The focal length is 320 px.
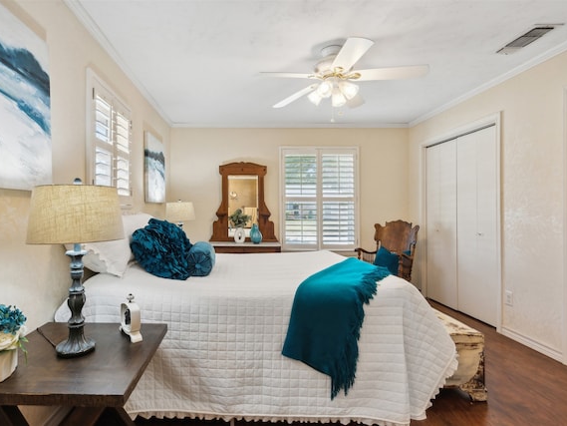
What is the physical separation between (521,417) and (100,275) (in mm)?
2515

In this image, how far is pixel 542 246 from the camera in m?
2.55

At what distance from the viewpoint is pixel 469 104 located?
3.37 m

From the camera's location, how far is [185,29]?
2.17 m

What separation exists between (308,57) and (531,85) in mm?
1930

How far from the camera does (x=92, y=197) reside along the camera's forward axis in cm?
118

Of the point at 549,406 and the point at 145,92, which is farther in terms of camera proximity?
the point at 145,92

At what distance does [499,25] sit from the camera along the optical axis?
2090 millimetres

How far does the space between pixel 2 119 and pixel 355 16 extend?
192 cm

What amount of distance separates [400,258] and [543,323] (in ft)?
4.90

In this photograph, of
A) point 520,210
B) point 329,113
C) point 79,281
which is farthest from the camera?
point 329,113

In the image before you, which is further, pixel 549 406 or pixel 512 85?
pixel 512 85

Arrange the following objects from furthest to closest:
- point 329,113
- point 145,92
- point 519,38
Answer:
point 329,113
point 145,92
point 519,38

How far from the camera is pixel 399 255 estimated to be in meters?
3.88

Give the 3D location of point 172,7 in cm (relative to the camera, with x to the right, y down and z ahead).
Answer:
(-67, -125, 194)

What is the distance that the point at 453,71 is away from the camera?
282cm

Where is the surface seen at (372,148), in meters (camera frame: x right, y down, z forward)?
(1.29, -0.94, 4.55)

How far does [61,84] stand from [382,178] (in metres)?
3.87

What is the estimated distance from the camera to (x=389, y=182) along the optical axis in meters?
4.58

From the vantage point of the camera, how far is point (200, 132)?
4495 mm

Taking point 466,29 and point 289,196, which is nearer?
point 466,29

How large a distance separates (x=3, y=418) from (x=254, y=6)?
224 cm

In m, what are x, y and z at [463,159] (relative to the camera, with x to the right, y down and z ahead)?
(2.04, -0.61, 3.52)
